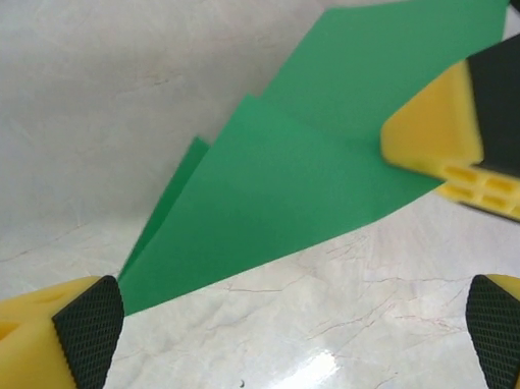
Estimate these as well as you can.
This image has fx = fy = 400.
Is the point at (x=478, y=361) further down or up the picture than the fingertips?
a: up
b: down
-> b
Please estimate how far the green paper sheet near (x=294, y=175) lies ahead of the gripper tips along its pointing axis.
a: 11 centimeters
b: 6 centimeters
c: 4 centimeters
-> b
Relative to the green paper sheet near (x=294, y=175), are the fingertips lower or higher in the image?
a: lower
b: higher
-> a
